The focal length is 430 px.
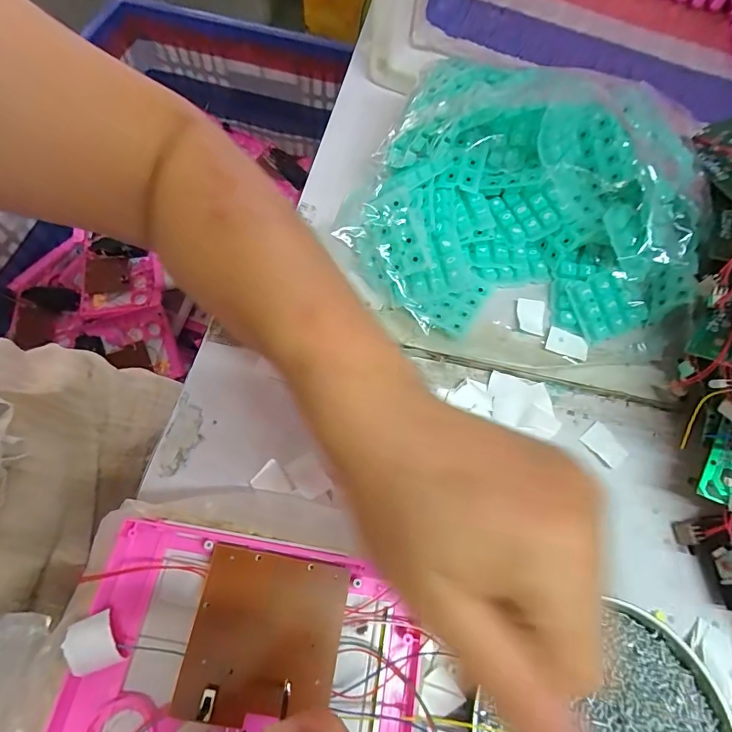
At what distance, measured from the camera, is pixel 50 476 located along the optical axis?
1.042ft

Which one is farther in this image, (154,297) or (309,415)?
(154,297)

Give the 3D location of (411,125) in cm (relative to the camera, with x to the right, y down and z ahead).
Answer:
(3.4, -18.0, 32.4)

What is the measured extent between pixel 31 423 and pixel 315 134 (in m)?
0.969

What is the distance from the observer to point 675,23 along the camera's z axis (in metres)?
0.500

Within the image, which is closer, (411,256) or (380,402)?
(380,402)

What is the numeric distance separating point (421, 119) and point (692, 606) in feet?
1.218

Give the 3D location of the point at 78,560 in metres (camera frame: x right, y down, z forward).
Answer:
(-0.220, 0.149, 0.334)

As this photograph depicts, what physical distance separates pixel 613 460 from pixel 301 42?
969mm

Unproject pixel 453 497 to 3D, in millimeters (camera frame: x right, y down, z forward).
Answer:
(27, 40, 133)

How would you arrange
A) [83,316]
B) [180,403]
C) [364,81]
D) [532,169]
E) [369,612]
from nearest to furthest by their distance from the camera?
[369,612] < [180,403] < [532,169] < [364,81] < [83,316]

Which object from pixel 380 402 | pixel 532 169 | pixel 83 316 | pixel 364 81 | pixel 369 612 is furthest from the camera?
pixel 83 316

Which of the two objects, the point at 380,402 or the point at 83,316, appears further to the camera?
the point at 83,316

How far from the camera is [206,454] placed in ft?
0.950

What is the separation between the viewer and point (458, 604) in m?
0.129

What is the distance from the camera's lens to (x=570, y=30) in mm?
484

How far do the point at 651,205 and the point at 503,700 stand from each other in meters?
0.312

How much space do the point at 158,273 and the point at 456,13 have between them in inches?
23.41

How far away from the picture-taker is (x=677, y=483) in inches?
11.70

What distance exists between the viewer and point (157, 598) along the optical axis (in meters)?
0.227

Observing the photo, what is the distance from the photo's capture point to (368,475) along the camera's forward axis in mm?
150

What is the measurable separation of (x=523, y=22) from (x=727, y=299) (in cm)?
41.0

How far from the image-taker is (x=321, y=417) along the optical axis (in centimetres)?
16.9
